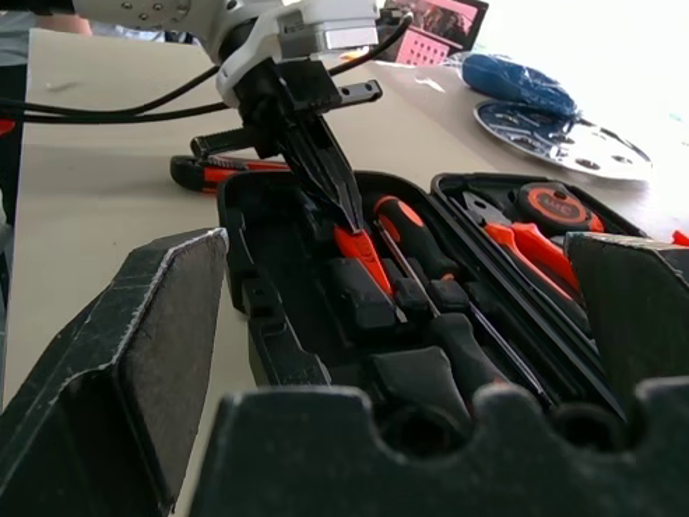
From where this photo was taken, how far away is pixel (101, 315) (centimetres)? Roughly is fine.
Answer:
7 centimetres
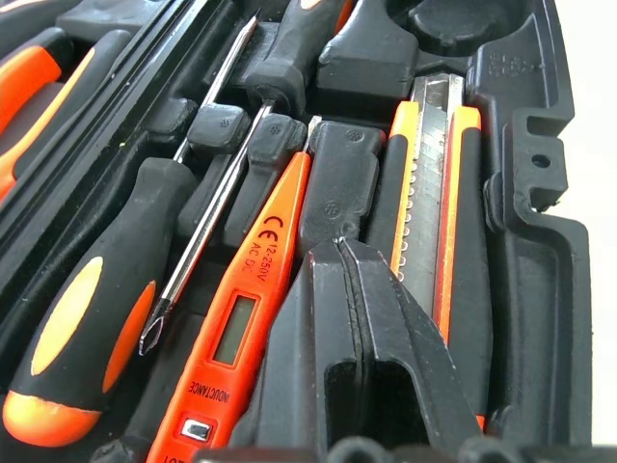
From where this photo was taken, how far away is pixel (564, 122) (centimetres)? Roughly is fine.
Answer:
11 centimetres
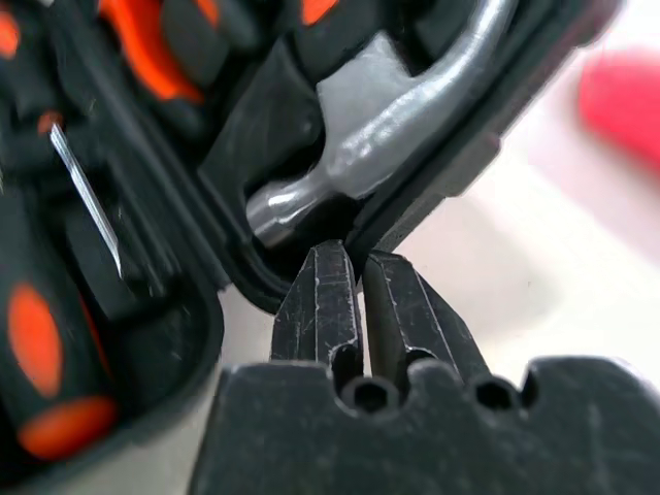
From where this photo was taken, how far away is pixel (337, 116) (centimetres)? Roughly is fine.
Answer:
10 centimetres
